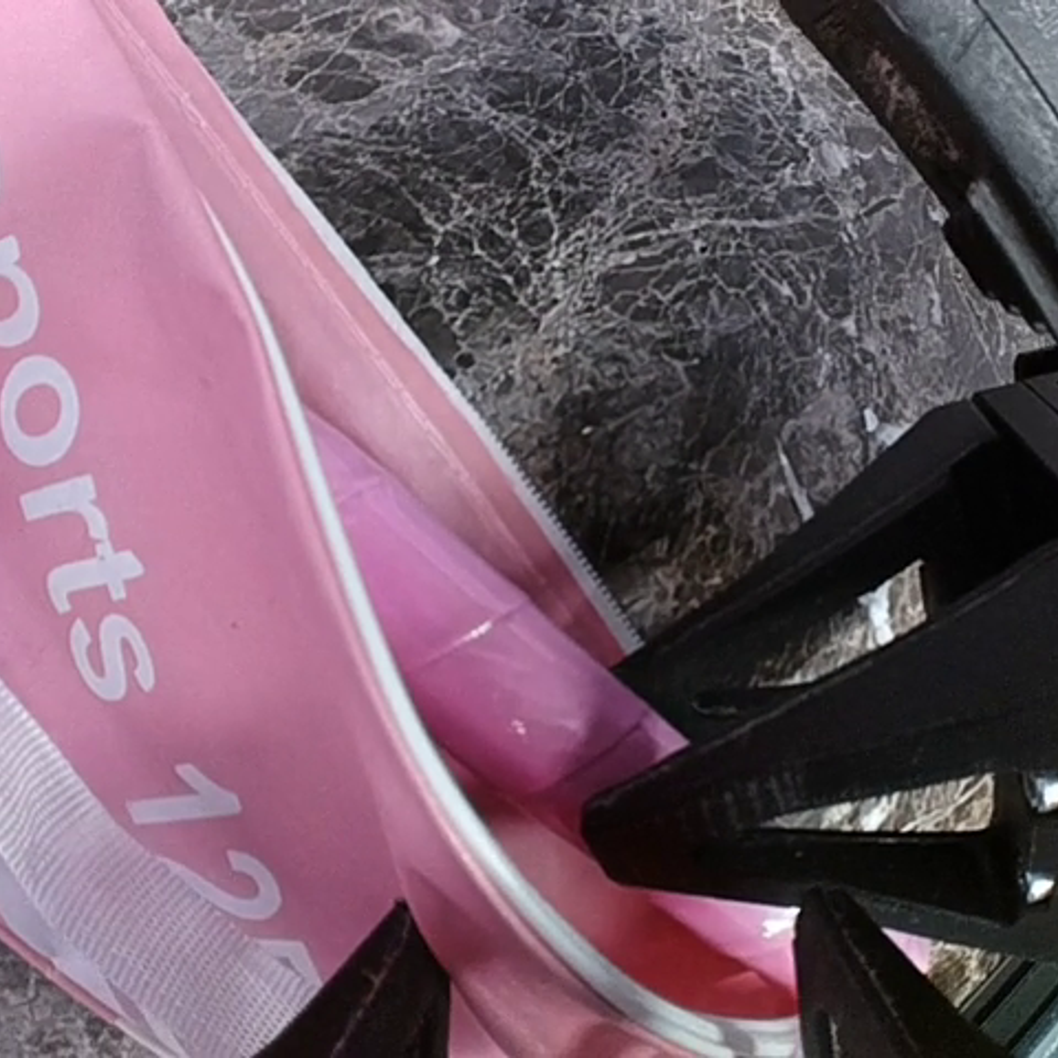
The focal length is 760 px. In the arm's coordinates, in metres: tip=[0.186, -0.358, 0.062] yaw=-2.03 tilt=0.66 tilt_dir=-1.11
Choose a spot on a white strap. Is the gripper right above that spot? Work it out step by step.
White strap: pixel (168, 948)
Where the gripper would land: (553, 871)
Offset right in the picture: about -0.065 m
Offset up in the picture: about -0.012 m
Picture right, in the arm's axes = (cos(yaw), sin(yaw)) = (cos(-2.03), sin(-2.03)) = (-0.443, -0.896)
Picture up, in the arm's axes = (-sin(yaw), cos(yaw)) = (0.896, -0.443)
Move = offset right * picture right + offset up * picture up = -0.065 * (-0.443, -0.896) + (-0.012) * (0.896, -0.443) = (0.018, 0.064) m
Target = tip + move = (0.186, -0.358) + (0.018, 0.064) = (0.204, -0.294) m
Distance to move = sqrt(0.018^2 + 0.064^2) = 0.066 m
Lined up (within 0.02 m)? 0.066 >= 0.02, so no
